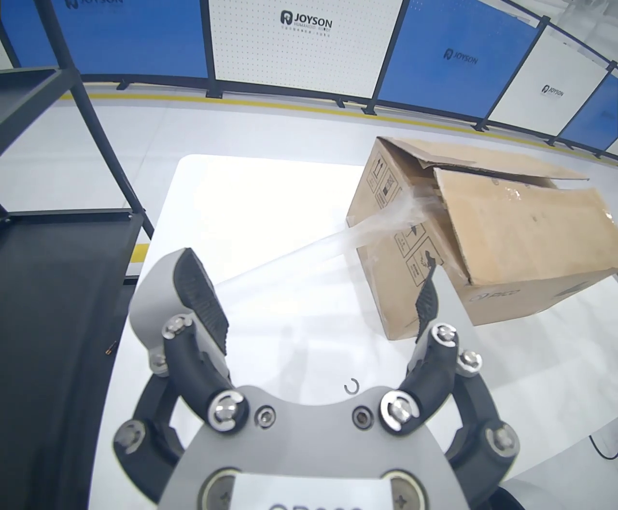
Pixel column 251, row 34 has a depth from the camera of 65.7 in.
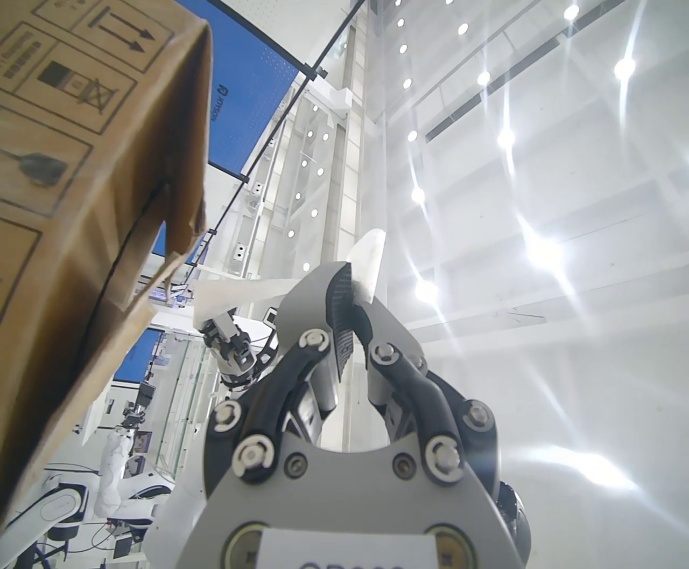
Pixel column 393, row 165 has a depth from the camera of 248.3 in.
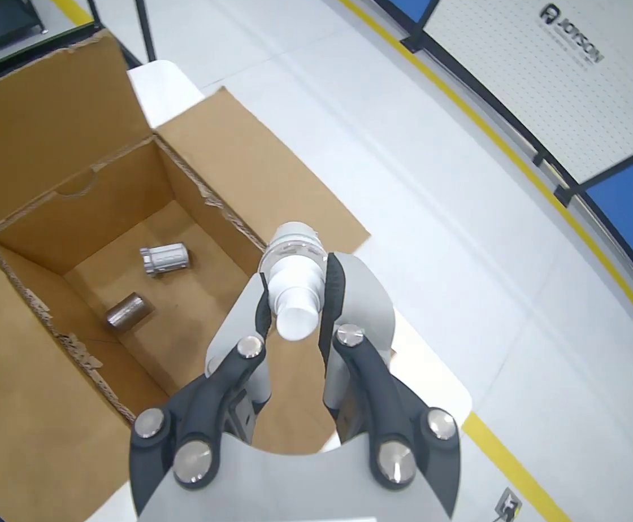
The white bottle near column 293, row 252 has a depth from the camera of 4.8 in.
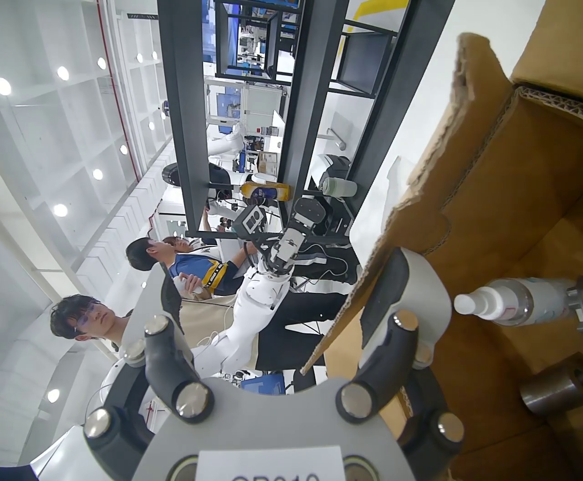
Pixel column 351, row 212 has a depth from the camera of 38.7 in.
